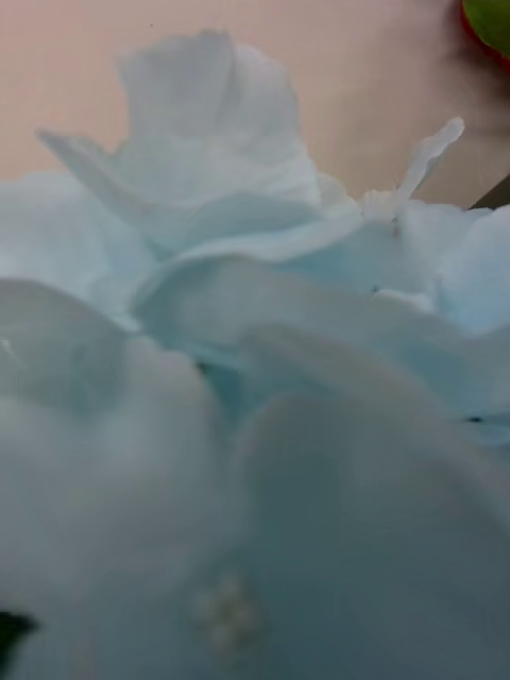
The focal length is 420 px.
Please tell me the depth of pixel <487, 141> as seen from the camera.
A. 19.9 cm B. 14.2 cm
B.
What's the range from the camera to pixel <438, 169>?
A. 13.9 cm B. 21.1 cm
A.
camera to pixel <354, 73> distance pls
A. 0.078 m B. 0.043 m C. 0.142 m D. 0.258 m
C.
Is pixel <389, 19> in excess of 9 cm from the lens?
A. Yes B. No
A.
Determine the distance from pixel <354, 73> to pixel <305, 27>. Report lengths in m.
0.024 m
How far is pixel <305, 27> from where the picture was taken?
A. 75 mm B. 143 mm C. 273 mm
B.
